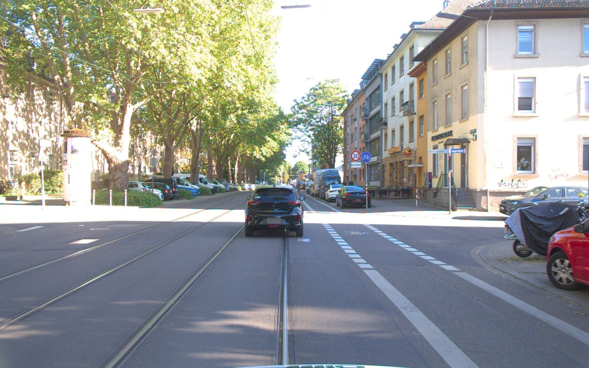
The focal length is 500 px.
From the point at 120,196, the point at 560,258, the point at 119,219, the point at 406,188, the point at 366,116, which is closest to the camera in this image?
the point at 560,258

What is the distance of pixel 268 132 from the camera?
7522cm

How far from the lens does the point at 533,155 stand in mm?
26015

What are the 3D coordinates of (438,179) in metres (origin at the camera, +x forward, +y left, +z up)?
(32.63, -9.20, 0.11)

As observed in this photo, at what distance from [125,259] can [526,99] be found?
23.1 m

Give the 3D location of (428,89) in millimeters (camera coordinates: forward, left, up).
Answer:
(34687, -9052, 6094)

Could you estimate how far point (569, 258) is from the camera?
759 centimetres

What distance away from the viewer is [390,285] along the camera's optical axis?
7552 millimetres

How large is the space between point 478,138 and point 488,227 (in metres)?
8.59

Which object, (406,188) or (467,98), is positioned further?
(406,188)

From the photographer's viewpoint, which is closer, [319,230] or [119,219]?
[319,230]

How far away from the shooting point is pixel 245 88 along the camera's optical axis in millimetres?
40533

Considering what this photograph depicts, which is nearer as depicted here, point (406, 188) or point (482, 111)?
point (482, 111)

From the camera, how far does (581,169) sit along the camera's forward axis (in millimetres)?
25646

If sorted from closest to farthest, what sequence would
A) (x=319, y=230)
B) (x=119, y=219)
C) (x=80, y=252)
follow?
(x=80, y=252), (x=319, y=230), (x=119, y=219)

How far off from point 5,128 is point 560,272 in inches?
1664

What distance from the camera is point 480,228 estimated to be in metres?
18.2

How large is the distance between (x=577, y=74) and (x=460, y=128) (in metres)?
6.39

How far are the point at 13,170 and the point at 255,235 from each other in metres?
34.9

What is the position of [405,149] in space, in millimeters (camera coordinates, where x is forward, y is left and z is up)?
(41301, -8838, 2473)

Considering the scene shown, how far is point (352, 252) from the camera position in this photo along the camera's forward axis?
11.4 metres

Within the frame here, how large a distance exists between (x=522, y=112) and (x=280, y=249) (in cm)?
1944

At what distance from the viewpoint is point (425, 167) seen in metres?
38.5
